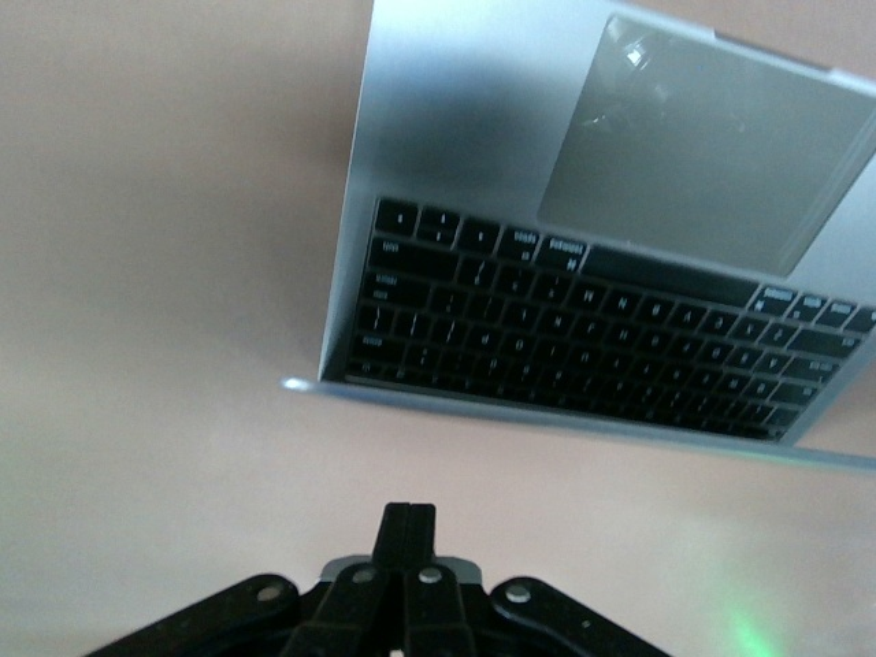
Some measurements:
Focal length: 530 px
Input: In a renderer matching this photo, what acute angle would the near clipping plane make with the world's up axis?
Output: Approx. 55°
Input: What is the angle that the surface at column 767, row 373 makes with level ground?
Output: Approx. 1°
